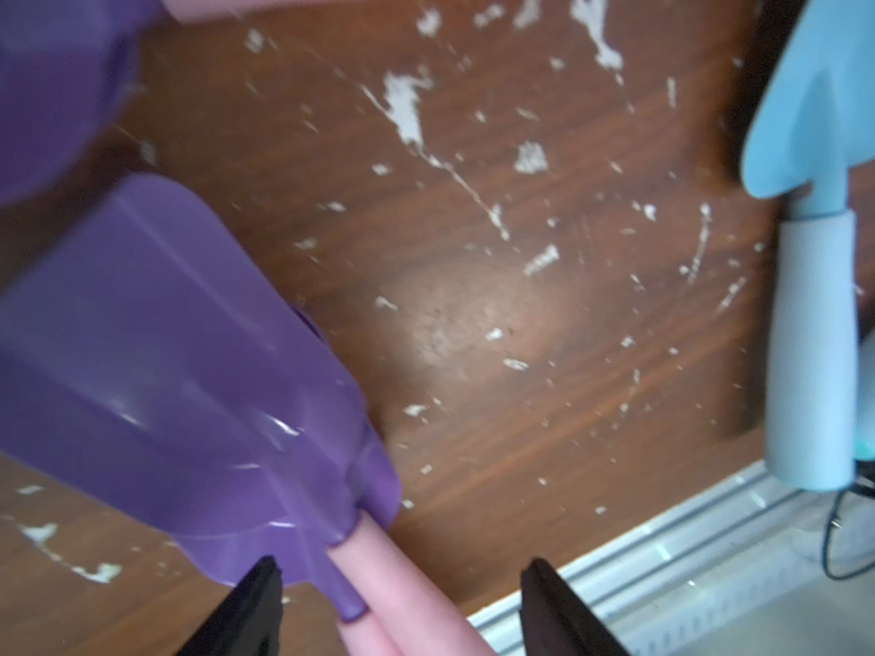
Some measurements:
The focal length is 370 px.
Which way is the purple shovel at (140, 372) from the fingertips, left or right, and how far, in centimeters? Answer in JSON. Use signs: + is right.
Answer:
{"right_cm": -7.1}
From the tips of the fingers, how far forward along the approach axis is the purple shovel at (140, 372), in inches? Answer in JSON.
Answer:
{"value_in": 1.0}
